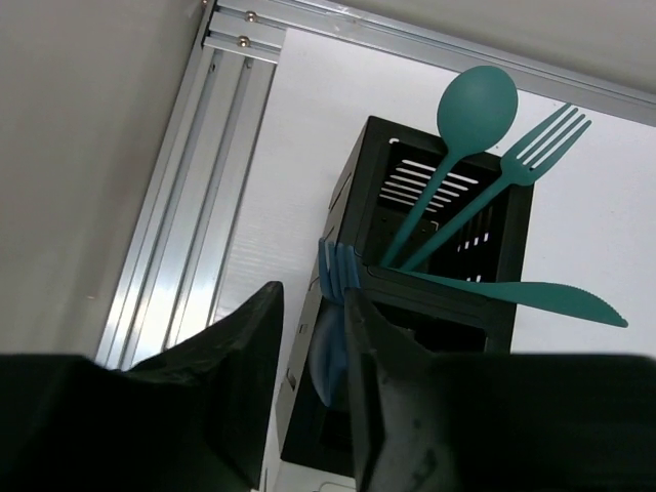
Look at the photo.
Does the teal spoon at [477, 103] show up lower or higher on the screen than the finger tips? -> Higher.
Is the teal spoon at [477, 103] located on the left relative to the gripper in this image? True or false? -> False.
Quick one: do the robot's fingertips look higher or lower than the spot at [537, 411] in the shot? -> Higher.
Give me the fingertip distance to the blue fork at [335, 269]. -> ~26 mm.
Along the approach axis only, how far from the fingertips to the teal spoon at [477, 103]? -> ~106 mm.
